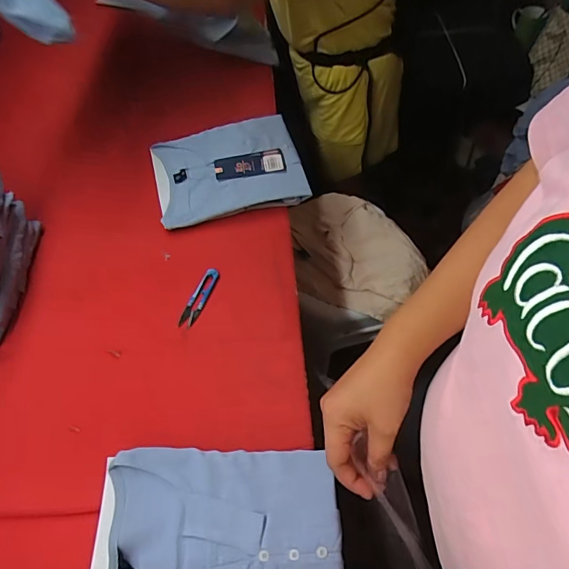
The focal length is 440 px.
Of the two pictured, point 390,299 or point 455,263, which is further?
point 390,299

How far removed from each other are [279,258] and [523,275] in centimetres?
47.6

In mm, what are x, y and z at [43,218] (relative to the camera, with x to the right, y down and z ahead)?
(-450, -124, 821)

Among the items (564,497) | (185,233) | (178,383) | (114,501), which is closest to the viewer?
(564,497)

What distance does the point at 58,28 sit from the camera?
590 mm

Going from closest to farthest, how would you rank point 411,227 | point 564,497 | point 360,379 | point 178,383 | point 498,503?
point 564,497
point 498,503
point 360,379
point 178,383
point 411,227

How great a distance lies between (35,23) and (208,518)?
655 millimetres

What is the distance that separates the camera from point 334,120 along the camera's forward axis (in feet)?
3.513

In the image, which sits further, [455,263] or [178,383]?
[178,383]

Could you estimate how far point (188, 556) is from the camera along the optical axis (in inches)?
17.63

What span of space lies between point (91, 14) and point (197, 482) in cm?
102.2

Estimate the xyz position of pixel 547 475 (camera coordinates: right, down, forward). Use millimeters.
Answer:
(134, 97, 224)

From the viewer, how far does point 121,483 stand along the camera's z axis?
1.579 ft

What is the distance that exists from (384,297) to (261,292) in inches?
12.29

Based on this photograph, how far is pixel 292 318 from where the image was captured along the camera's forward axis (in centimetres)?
64.0

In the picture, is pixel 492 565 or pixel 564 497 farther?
pixel 492 565

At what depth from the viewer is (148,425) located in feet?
1.837

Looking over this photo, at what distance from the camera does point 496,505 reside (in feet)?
0.912

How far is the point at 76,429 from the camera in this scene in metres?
0.551

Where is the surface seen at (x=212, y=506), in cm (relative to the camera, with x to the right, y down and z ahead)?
(-7.7, 23.7, 46.9)

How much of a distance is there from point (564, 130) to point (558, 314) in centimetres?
20.8

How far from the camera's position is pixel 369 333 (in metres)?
0.925

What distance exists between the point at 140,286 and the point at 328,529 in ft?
1.358
